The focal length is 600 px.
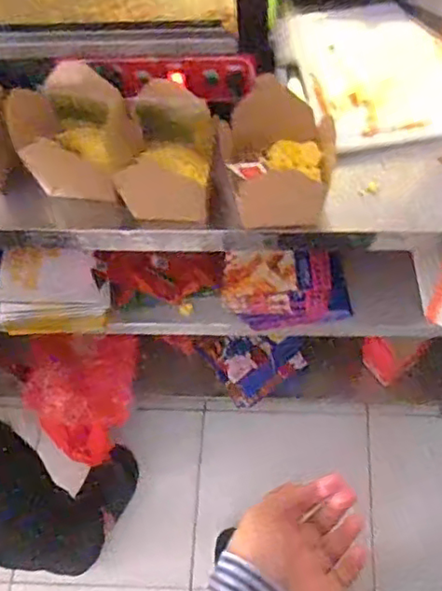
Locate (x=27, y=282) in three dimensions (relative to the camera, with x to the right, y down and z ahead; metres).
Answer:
(-0.299, -0.020, 0.967)

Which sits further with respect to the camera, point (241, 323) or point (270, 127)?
point (241, 323)

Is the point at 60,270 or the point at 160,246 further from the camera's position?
the point at 60,270

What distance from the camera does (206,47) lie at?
73.7 centimetres

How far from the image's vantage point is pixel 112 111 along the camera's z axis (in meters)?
0.71

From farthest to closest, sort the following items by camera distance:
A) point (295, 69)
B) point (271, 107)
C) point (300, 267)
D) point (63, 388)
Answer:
point (63, 388), point (300, 267), point (295, 69), point (271, 107)

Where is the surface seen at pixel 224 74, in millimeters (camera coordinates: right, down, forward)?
(5, -270, 748)

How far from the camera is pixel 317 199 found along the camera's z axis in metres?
0.66

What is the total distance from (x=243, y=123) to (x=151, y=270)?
0.34 meters

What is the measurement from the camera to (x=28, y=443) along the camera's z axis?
1354mm

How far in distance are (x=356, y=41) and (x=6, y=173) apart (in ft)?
1.63

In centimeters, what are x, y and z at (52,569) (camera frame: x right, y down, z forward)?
(-37.1, 60.7, 135.4)

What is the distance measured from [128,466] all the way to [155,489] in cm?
8.9

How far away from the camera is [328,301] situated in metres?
0.95

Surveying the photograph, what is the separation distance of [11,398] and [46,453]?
0.15 metres

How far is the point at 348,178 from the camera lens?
756mm

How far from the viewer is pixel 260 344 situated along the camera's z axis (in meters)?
1.26

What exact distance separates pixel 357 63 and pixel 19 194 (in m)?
0.48

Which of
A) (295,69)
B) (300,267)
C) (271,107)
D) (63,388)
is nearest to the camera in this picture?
(271,107)

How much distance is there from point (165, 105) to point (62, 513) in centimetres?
101.5

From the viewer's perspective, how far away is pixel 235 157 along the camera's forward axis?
719 millimetres

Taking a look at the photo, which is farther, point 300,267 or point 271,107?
point 300,267

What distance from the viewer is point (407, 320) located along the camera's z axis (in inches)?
39.55
